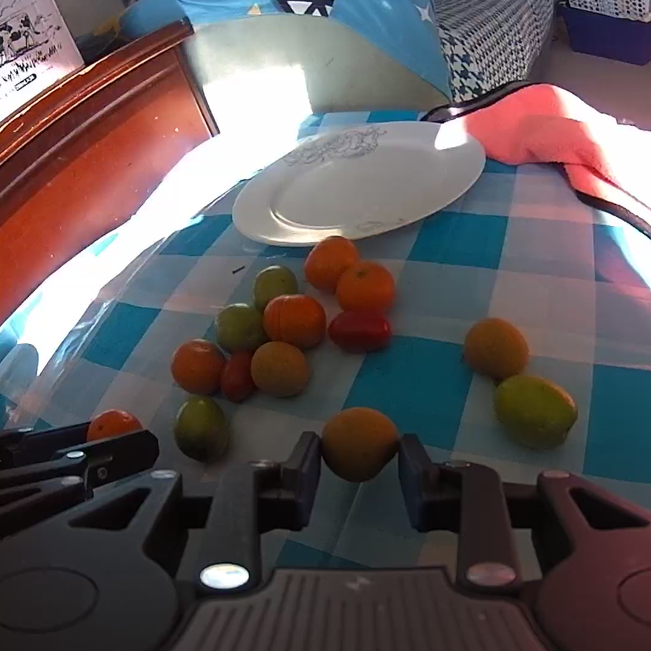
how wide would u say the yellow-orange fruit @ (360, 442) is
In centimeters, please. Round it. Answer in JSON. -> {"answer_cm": 2}
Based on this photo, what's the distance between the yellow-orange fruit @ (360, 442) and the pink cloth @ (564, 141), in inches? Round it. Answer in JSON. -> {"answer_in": 10}
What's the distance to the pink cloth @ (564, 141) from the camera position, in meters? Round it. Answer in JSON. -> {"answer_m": 0.27}
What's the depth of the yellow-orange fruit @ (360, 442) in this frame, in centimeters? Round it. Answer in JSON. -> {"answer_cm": 14}
